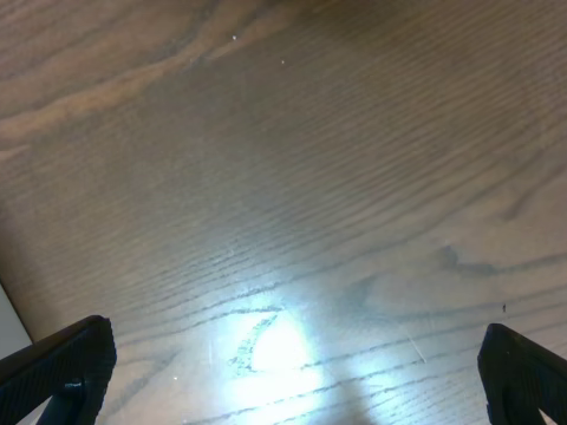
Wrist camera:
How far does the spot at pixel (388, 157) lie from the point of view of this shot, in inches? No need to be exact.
~10 in
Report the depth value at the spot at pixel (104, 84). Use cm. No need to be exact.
~26 cm
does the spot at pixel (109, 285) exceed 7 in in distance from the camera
yes
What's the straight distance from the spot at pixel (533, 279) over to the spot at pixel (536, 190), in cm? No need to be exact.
~6 cm
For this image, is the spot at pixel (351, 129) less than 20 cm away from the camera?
no
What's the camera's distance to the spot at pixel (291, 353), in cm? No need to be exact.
~29 cm
